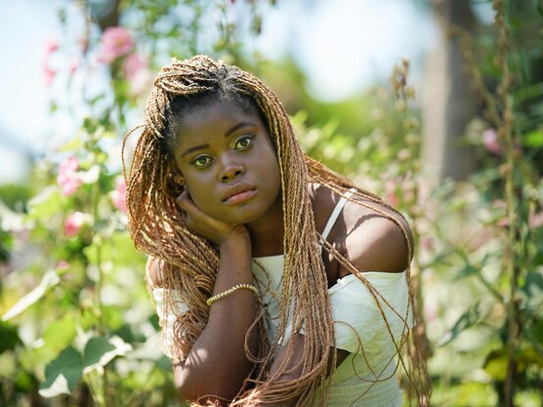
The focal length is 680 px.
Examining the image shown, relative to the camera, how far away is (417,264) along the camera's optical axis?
2351 mm

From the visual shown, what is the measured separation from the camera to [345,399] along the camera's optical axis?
69.6 inches

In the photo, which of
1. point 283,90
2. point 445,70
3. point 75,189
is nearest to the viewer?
point 75,189

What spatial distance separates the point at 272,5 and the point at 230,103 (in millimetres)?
817

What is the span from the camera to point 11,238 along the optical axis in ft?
8.81

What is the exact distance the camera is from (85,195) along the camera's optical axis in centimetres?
266

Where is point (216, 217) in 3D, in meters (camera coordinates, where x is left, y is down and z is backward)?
(0.14, 0.03, -1.73)

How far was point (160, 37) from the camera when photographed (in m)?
2.56

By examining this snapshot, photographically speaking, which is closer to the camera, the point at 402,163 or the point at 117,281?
the point at 402,163

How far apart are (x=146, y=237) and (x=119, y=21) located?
336cm

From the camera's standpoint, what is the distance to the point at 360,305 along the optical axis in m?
1.60

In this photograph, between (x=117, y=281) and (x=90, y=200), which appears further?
(x=117, y=281)

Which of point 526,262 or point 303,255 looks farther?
point 526,262

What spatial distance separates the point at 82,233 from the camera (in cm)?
254

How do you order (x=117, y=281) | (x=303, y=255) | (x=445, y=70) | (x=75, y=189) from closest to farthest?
(x=303, y=255) < (x=75, y=189) < (x=117, y=281) < (x=445, y=70)

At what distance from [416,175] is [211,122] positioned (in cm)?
124

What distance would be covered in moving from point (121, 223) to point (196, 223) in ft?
1.55

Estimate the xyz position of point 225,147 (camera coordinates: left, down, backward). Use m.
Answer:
(0.11, -0.13, -1.64)

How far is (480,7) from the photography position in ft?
20.8

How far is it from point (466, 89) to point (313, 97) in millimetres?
15583

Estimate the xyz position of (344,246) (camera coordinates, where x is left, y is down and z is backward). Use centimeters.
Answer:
(-18, 11, -168)

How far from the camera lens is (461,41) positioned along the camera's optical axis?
8.26 feet

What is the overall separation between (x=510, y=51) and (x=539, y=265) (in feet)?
2.53
